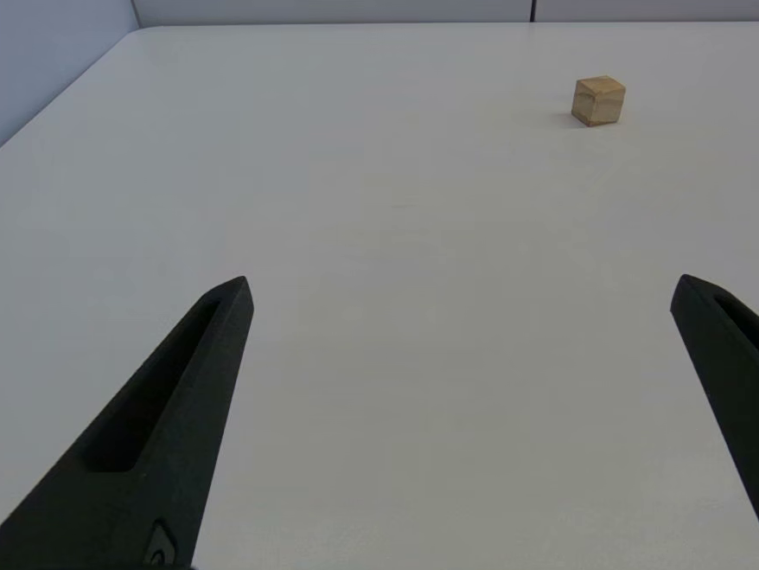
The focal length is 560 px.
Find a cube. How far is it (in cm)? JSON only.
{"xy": [597, 96], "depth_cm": 38.1}
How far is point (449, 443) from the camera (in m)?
0.205
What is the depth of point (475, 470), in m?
0.197
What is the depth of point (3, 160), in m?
0.368
